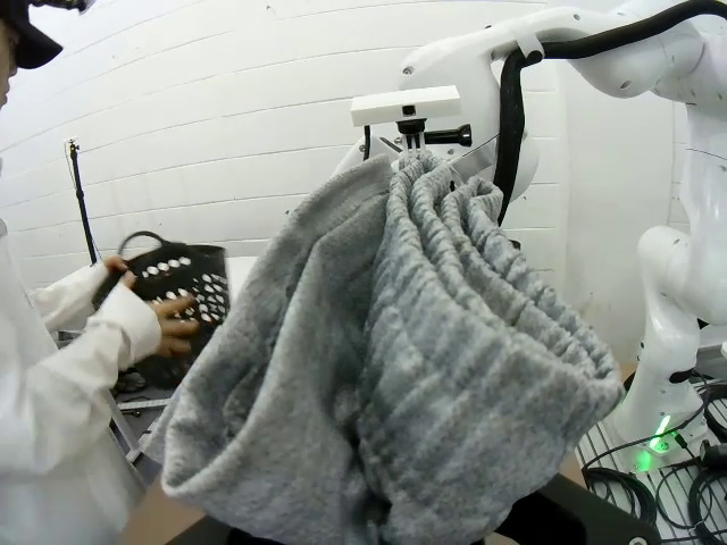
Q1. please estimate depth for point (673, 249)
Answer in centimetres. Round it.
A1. About 52 centimetres

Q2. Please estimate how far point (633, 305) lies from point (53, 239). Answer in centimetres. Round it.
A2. About 310 centimetres

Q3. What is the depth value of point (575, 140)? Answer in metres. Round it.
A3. About 1.42 metres

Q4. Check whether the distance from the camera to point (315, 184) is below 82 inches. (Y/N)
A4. Y

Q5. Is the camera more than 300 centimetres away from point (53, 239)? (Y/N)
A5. N

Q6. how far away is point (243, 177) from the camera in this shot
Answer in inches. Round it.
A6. About 66 inches

